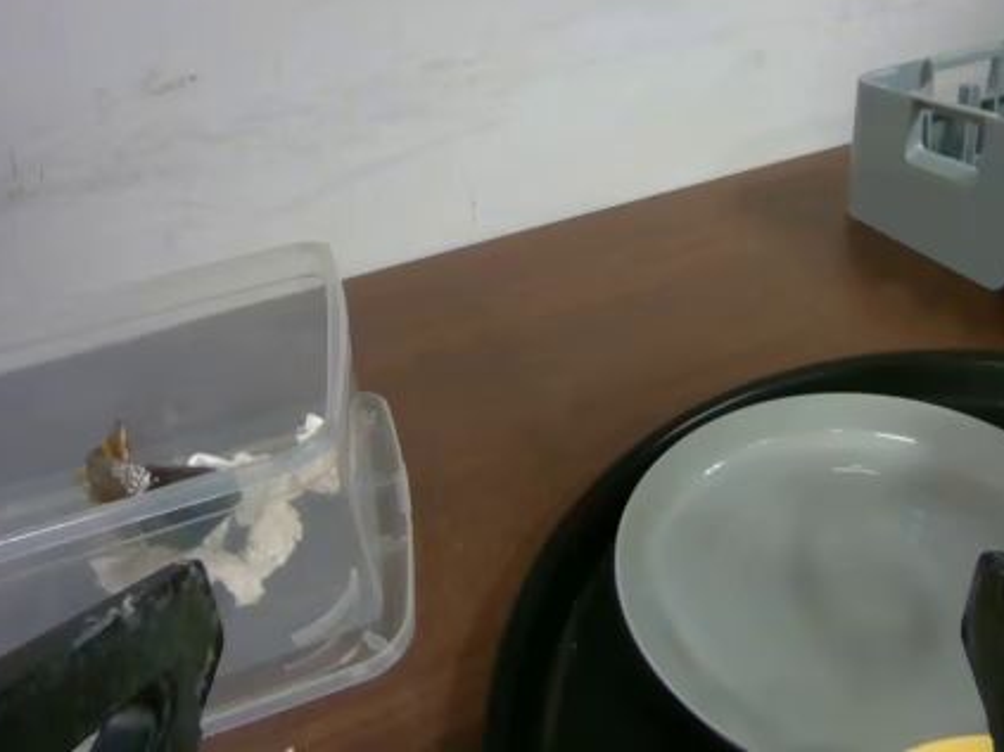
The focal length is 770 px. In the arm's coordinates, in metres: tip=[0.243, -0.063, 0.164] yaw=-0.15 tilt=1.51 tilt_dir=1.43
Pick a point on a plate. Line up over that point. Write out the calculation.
Plate: at (820, 511)
Where the gripper would land: below the picture
Gap right in the picture ~ 0.074 m
Gap up in the picture ~ 0.184 m
Picture right, in the arm's axes = (cos(yaw), sin(yaw)) = (cos(-0.15), sin(-0.15)) = (0.989, -0.149)
Picture up, in the arm's axes = (-sin(yaw), cos(yaw)) = (0.149, 0.989)
Move = gap right * picture right + gap up * picture up = 0.074 * (0.989, -0.149) + 0.184 * (0.149, 0.989) = (0.101, 0.171) m
New position = tip + move = (0.243, -0.063) + (0.101, 0.171) = (0.344, 0.108) m
Length of the move = sqrt(0.101**2 + 0.171**2) = 0.199 m
Lined up before moving (within 0.02 m)? 0.199 >= 0.02, so no
